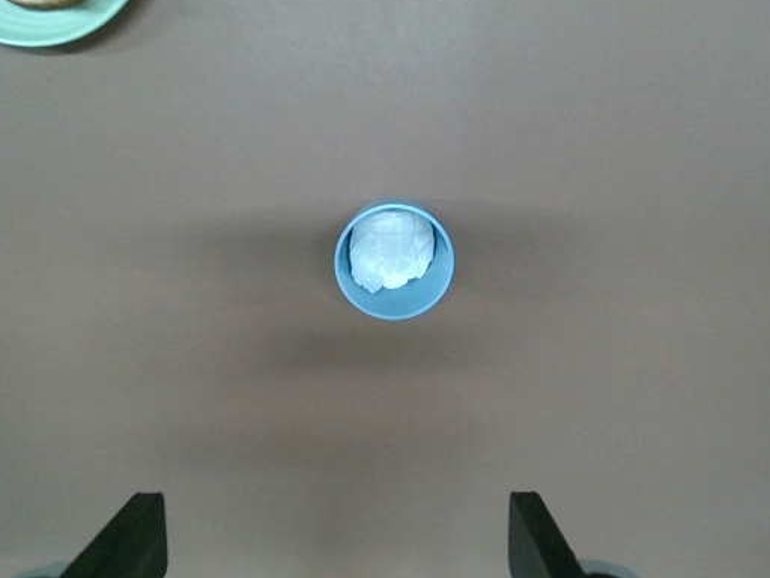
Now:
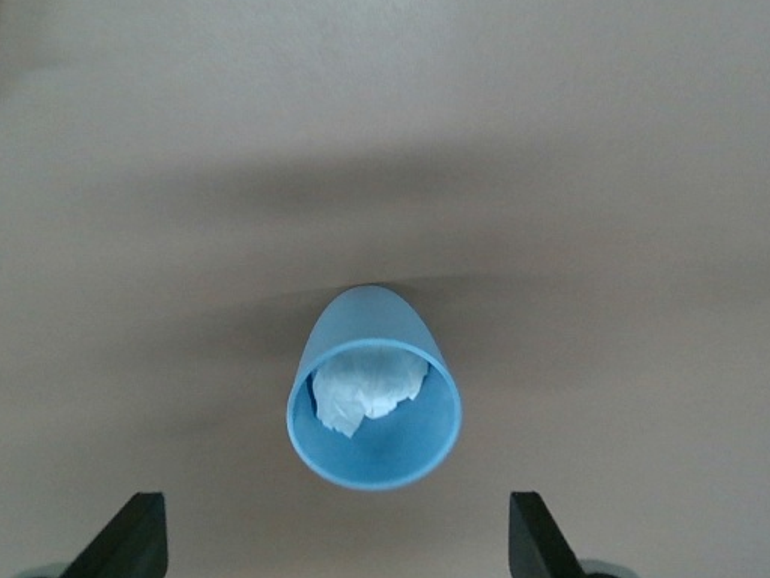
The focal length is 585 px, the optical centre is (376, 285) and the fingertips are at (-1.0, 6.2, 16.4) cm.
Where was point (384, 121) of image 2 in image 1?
[420, 79]
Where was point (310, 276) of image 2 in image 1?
[354, 188]
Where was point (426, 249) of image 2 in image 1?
[443, 177]
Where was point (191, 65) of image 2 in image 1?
[290, 24]
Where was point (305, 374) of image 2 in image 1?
[346, 232]
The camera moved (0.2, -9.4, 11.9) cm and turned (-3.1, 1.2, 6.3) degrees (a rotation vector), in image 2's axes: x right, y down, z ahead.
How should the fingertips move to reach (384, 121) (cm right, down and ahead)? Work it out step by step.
Same point in image 1: (420, 79)
Lens distortion: small
Without the rotation = (420, 79) rotated by (3.1, -1.2, -6.3) degrees = (383, 40)
Disparity in y = 40 - 121 = -81 px
Pixels from centre = 40 - 285 = -245 px
Depth = (focal length × move down - pixels from centre × move ahead) / disparity = (585 × (-9.4) - (-245) × 11.9) / (-81) = (-5499 - (-2915.5)) / (-81) = -2583.5 / (-81) = 31.9 cm
Right of the camera = (x - centre x) × depth / focal length = (384 - 376) × 31.9 / 585 = 0.4 cm
Down from the camera = (y - centre y) × depth / focal length = (121 - 285) × 31.9 / 585 = -8.9 cm
From the fingertips = (right, down, depth) - fingertips = (0.4, -8.9, 31.9) - (-1.0, 6.2, 16.4) = (1.4, -15.1, 15.5) cm
If I closed now, would that point be between the fingertips? no
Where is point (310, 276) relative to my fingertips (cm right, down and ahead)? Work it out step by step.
Same point in image 1: (354, 188)
Lens distortion: small
Without the rotation = (354, 188) rotated by (3.1, -1.2, -6.3) degrees = (329, 159)
Disparity in y = 159 - 276 = -117 px
Pixels from centre = 159 - 285 = -126 px
Depth = (focal length × move down - pixels from centre × move ahead) / disparity = (585 × (-9.4) - (-126) × 11.9) / (-117) = (-5499 - (-1499.4)) / (-117) = -3999.6 / (-117) = 34.2 cm
Right of the camera = (x - centre x) × depth / focal length = (310 - 376) × 34.2 / 585 = -3.9 cm
Down from the camera = (y - centre y) × depth / focal length = (276 - 285) × 34.2 / 585 = -0.5 cm
From the fingertips = (right, down, depth) - fingertips = (-3.9, -0.5, 34.2) - (-1.0, 6.2, 16.4) = (-2.9, -6.7, 17.8) cm
If I closed now, would that point be between the fingertips? no
